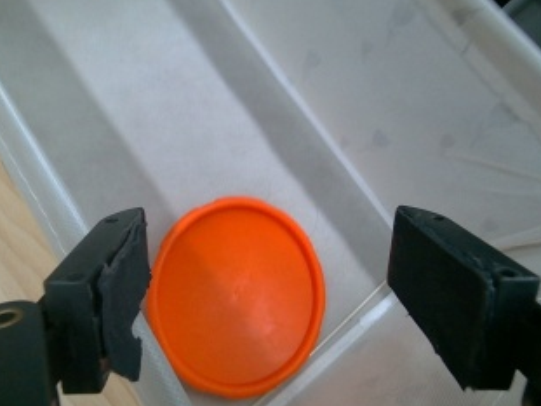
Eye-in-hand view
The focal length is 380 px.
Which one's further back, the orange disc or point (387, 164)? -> point (387, 164)
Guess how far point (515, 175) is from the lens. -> 0.286 m
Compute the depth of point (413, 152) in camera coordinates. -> 0.341 m
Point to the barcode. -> not found
